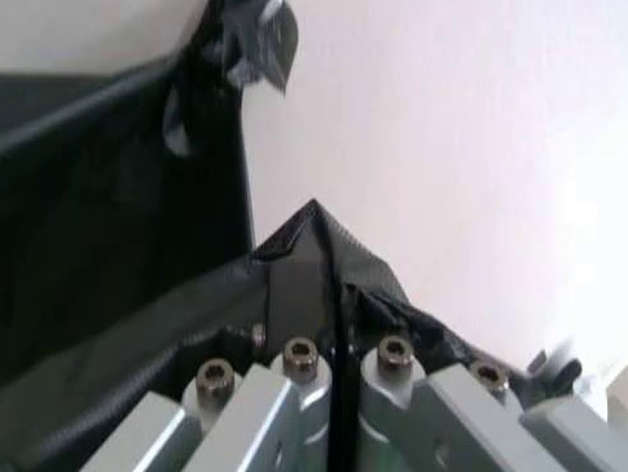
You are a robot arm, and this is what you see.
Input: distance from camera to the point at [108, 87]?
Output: 26.0 cm from the camera.
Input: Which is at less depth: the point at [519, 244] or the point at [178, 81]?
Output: Pretty sure it's the point at [178, 81].
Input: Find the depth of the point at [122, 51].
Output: It's 29.4 cm away.
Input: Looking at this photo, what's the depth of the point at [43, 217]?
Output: 25.8 cm, roughly.
